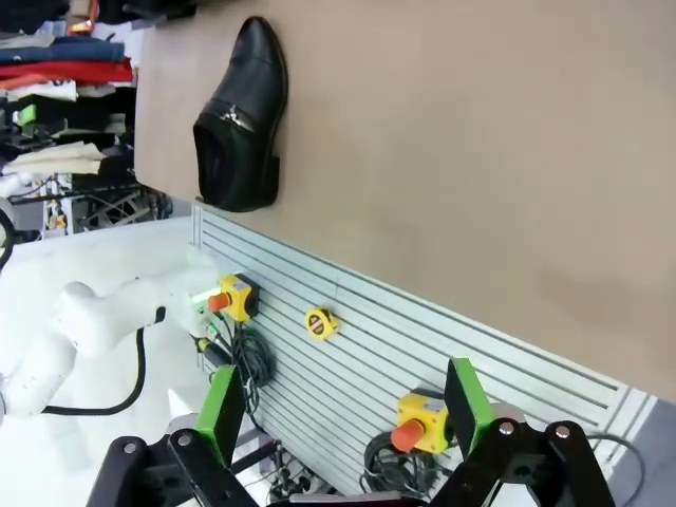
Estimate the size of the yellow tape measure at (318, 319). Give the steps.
Real size ≈ 5.8 cm
Edges: (311, 309), (329, 335)
Size in the image = √((329 − 311)² + (335 − 309)²) = 32 px
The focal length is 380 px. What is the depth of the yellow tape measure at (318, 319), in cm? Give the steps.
Depth = focal length × real size / size in the image = 380 × 5.8 / 32 = 68.9 cm
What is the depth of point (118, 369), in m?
1.75
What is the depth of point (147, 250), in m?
1.88
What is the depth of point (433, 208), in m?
0.37
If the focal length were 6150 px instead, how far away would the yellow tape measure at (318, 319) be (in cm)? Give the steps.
Depth = focal length × real size / size in the image = 6150 × 5.8 / 32 = 1114.7 cm
